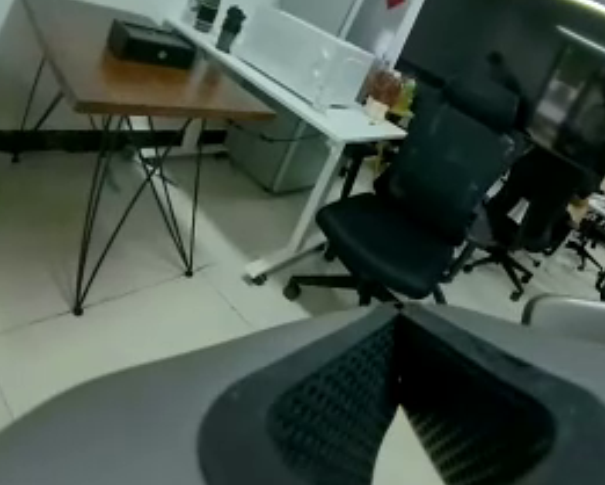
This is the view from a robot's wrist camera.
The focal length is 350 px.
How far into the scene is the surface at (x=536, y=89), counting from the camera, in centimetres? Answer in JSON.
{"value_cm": 124.2}
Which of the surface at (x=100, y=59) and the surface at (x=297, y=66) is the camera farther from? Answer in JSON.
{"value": "surface at (x=297, y=66)"}
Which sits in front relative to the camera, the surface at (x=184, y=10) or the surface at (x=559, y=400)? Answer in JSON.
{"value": "surface at (x=559, y=400)"}
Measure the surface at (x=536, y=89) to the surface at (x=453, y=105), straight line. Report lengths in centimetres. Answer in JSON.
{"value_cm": 42.8}
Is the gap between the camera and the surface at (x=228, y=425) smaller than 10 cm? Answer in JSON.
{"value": true}
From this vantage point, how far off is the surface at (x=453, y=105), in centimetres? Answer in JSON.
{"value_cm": 131.6}
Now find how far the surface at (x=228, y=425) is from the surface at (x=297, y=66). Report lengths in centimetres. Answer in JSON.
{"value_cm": 129.6}
